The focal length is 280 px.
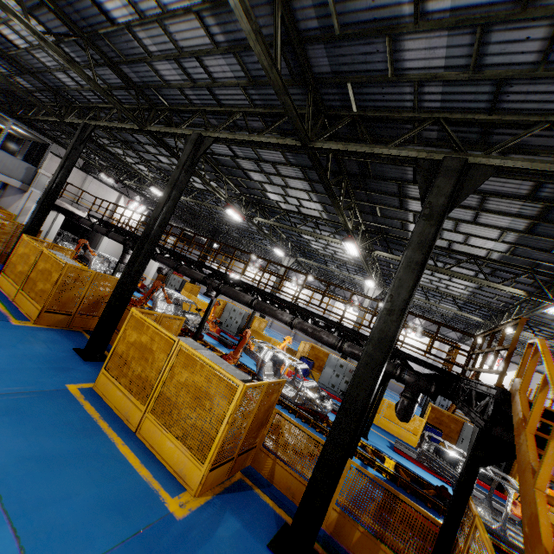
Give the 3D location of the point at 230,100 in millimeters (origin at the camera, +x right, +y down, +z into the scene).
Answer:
(-1479, -5624, 8844)

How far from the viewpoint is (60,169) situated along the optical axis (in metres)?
13.0

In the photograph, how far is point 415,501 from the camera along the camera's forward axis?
879 cm

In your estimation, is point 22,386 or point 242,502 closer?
point 242,502

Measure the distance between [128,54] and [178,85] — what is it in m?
1.71

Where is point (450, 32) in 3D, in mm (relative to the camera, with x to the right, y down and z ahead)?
(2866, -4038, 4574)

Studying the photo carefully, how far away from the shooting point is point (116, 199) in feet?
108

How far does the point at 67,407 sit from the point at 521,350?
3350 cm

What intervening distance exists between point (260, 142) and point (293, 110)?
1932 millimetres

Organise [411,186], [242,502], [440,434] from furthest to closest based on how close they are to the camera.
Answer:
1. [440,434]
2. [411,186]
3. [242,502]

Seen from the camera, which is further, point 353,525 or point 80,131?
point 80,131

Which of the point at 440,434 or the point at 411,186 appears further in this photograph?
the point at 440,434

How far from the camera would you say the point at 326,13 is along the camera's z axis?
512cm

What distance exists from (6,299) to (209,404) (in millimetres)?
9790

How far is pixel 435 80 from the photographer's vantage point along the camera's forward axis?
535 centimetres

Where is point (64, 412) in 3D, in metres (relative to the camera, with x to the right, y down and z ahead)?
(-4.49, 2.86, 5.85)

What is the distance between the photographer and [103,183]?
31172 mm

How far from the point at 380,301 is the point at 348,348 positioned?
206 cm

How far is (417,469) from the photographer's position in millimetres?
11586

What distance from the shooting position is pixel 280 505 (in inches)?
236

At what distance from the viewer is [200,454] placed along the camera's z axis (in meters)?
5.39

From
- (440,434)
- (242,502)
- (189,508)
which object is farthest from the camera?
(440,434)

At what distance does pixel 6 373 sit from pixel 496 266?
1664 cm
